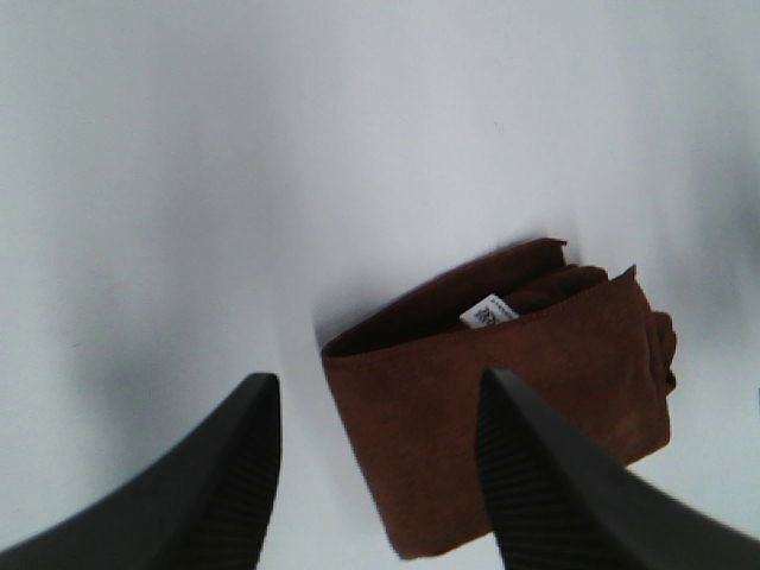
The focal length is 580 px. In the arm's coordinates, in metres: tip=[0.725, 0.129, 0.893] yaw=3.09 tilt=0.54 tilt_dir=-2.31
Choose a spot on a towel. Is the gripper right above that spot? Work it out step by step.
Towel: at (425, 410)
Where the gripper would land: (242, 339)
Offset right in the picture ≈ 0.069 m
Offset up in the picture ≈ -0.026 m
Picture right, in the arm's axes = (cos(yaw), sin(yaw)) = (cos(3.09), sin(3.09)) = (-0.999, 0.052)
Picture up, in the arm's axes = (-sin(yaw), cos(yaw)) = (-0.052, -0.999)
Move = offset right × picture right + offset up × picture up = 0.069 × (-0.999, 0.052) + (-0.026) × (-0.052, -0.999) = (-0.068, 0.030) m
New position = tip + move = (0.725, 0.129) + (-0.068, 0.030) = (0.657, 0.159) m
Distance to move = √((-0.068)² + 0.030²) = 0.074 m
Lined up (within 0.02 m)? 0.074 ≥ 0.02, so no
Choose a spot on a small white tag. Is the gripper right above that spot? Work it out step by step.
Small white tag: at (483, 312)
Where the gripper would land: (242, 339)
Offset right in the picture ≈ 0.122 m
Offset up in the picture ≈ 0.012 m
Picture right, in the arm's axes = (cos(yaw), sin(yaw)) = (cos(3.09), sin(3.09)) = (-0.999, 0.052)
Picture up, in the arm's axes = (-sin(yaw), cos(yaw)) = (-0.052, -0.999)
Move = offset right × picture right + offset up × picture up = 0.122 × (-0.999, 0.052) + 0.012 × (-0.052, -0.999) = (-0.123, -0.006) m
New position = tip + move = (0.725, 0.129) + (-0.123, -0.006) = (0.602, 0.123) m
Distance to move = √((-0.123)² + (-0.006)²) = 0.123 m
Lined up (within 0.02 m)? 0.123 ≥ 0.02, so no
